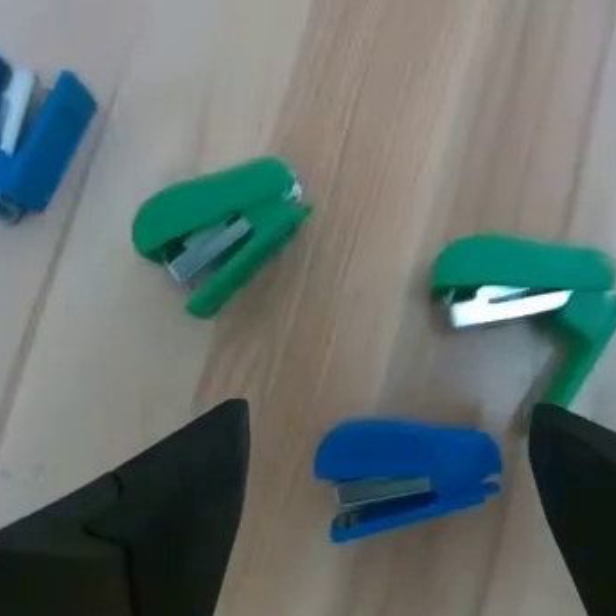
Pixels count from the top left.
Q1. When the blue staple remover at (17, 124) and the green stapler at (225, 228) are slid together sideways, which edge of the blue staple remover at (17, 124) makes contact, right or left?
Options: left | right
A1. right

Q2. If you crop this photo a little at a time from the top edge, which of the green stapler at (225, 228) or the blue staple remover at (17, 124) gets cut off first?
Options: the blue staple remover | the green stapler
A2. the blue staple remover

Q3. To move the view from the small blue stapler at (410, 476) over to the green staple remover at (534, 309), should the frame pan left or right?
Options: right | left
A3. right

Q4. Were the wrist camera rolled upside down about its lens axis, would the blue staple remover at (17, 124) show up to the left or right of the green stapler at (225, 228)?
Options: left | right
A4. right

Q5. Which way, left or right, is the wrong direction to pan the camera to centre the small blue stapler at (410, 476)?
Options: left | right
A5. left

